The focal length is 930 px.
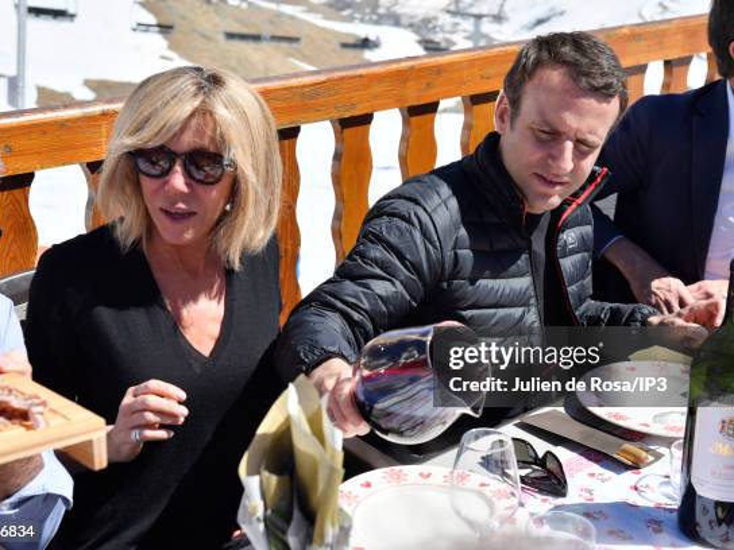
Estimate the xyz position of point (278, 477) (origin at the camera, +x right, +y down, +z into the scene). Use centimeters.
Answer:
(-8, 19, 87)

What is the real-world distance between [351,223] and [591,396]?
5.15 ft

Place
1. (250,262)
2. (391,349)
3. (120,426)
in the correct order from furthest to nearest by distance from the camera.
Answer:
(250,262)
(120,426)
(391,349)

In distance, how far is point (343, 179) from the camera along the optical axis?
303 centimetres

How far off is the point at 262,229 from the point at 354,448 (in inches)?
21.4

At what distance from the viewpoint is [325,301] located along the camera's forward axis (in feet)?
5.77

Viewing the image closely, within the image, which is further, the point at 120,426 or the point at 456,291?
the point at 456,291

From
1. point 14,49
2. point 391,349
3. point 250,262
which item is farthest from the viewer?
point 14,49

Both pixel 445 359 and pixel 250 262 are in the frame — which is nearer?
pixel 445 359

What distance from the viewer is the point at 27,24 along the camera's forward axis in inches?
1006

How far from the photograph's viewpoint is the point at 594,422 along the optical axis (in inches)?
63.2

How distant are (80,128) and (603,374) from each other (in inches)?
55.0

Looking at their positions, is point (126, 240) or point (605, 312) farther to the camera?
point (605, 312)

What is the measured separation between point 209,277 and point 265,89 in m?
0.95

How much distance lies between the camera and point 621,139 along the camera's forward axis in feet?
8.25

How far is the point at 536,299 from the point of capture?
2.05 metres

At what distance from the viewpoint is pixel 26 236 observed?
2.36 metres

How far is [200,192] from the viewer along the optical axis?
1.73m

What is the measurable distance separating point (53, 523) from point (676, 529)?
938 mm

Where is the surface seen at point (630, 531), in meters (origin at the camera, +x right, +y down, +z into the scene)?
(0.37, 0.36, 1.30)

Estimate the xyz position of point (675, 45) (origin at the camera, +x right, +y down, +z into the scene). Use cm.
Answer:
(131, -98, 396)

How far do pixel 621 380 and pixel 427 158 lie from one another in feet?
5.43

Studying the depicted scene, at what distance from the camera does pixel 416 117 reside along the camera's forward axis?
3123mm
